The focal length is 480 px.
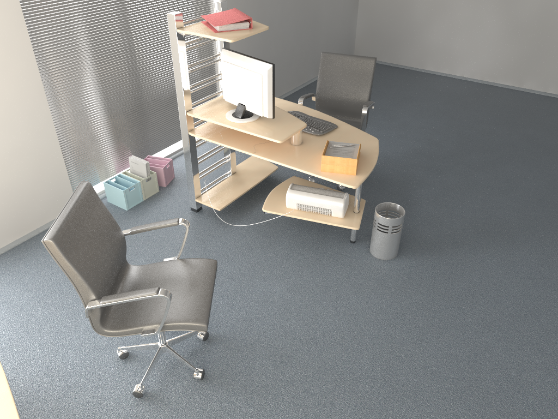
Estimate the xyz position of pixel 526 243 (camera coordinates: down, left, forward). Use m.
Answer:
(0.26, -1.89, 3.69)

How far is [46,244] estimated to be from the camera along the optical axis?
2.02m

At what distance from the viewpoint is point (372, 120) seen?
5.59 metres

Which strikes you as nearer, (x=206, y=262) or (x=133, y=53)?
(x=206, y=262)

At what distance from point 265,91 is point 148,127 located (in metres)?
1.73

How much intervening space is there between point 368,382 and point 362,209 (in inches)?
51.9

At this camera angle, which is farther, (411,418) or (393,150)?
(393,150)

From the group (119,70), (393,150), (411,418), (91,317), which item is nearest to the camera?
(91,317)

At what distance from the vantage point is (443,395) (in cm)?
260

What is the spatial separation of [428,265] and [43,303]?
8.65ft

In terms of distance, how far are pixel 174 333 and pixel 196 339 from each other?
15 centimetres

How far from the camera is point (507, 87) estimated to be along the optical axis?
21.2 ft

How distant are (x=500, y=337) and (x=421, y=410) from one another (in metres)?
0.77

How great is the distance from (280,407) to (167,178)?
8.10ft

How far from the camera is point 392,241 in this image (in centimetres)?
343

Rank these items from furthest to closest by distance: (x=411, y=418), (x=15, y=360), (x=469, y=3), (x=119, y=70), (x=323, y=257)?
1. (x=469, y=3)
2. (x=119, y=70)
3. (x=323, y=257)
4. (x=15, y=360)
5. (x=411, y=418)

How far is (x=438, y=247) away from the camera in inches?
144

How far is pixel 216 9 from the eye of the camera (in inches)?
138

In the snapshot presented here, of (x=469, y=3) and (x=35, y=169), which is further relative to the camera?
(x=469, y=3)

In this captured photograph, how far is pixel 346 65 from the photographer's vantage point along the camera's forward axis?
13.7 feet

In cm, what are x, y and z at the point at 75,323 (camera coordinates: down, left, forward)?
(71, 127, 301)

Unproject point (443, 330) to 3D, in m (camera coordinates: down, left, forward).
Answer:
(0.75, -1.01, 2.97)

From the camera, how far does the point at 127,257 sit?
354 centimetres
